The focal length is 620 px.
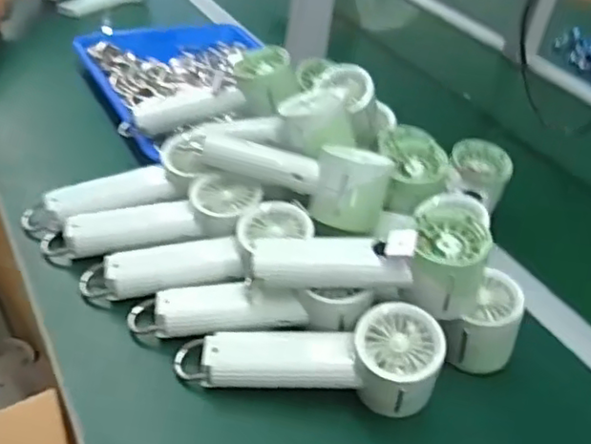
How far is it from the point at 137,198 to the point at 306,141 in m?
0.166

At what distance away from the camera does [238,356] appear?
0.467 metres

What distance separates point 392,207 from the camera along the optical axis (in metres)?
0.559

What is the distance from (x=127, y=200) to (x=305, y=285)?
20.3cm

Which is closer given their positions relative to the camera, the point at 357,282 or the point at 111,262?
the point at 357,282

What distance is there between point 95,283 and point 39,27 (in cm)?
69.8

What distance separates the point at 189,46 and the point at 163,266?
19.95 inches

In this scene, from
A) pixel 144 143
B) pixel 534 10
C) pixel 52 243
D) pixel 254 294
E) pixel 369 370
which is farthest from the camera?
pixel 534 10

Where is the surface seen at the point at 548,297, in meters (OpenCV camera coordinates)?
(0.248, 0.074, 0.610)

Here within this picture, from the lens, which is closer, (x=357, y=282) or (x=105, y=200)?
(x=357, y=282)

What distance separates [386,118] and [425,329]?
311 millimetres

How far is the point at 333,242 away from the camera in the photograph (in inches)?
18.98

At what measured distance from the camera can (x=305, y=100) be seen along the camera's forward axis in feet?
1.956

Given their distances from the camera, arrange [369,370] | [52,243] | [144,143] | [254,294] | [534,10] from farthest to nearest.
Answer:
[534,10] → [144,143] → [52,243] → [254,294] → [369,370]

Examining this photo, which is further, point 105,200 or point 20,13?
point 20,13

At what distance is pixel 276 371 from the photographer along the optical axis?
1.543 feet

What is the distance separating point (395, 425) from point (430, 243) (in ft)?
0.543

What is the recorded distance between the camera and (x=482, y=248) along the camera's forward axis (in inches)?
17.97

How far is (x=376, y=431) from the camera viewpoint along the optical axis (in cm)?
53.2

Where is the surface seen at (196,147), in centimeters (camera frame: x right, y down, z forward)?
(-9.1, -6.8, 57.5)

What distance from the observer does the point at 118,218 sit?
564 mm

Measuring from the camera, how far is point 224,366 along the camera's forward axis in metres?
0.459

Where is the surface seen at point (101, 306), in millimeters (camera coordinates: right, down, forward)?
(-164, 72, 531)
